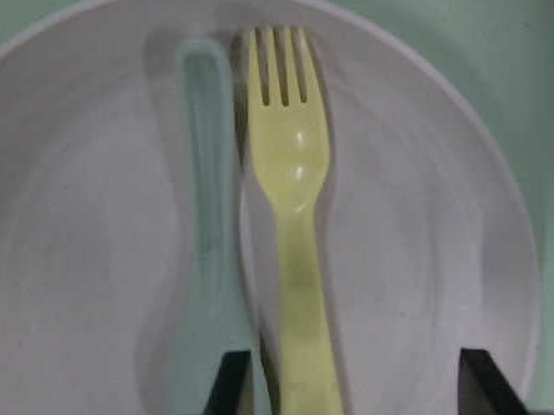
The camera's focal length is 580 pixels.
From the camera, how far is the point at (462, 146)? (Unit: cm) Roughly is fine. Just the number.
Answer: 17
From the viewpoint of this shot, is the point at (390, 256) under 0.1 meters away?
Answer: no
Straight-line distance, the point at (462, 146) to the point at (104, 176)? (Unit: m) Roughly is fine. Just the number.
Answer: 0.11
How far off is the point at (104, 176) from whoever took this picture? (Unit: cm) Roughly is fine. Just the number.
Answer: 19
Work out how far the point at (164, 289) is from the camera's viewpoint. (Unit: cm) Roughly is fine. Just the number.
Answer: 20
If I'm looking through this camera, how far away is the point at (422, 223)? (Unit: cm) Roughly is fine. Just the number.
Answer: 19
